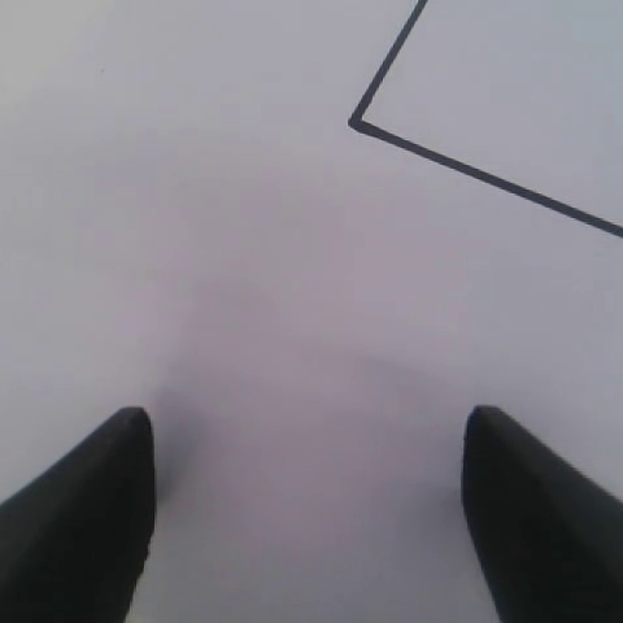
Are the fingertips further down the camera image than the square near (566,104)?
Yes
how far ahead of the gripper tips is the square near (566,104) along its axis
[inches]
3.1in
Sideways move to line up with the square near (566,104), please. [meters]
Right 0.070m
